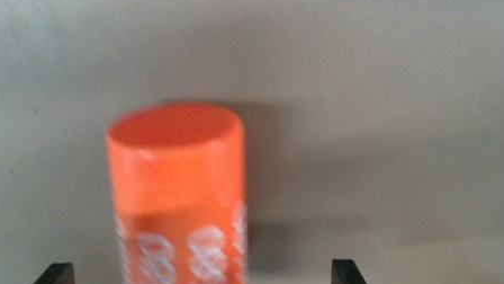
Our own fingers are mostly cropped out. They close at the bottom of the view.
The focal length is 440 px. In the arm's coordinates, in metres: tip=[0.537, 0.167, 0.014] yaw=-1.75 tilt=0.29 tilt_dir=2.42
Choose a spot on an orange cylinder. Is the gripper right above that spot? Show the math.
Orange cylinder: at (178, 152)
Spot straight below the gripper: (205, 271)
Offset right in the image: about -0.003 m
Offset up in the image: about 0.056 m
Image right, in the arm's axes = (cos(yaw), sin(yaw)) = (cos(-1.75), sin(-1.75)) = (-0.178, -0.984)
Image up, in the arm's axes = (-sin(yaw), cos(yaw)) = (0.984, -0.178)
Move = offset right * image right + offset up * image up = -0.003 * (-0.178, -0.984) + 0.056 * (0.984, -0.178) = (0.056, -0.007) m
New position = tip + move = (0.537, 0.167) + (0.056, -0.007) = (0.593, 0.160) m
Length of the move = sqrt(0.056^2 + (-0.007)^2) = 0.056 m
Lined up (within 0.02 m)? 0.056 >= 0.02, so no
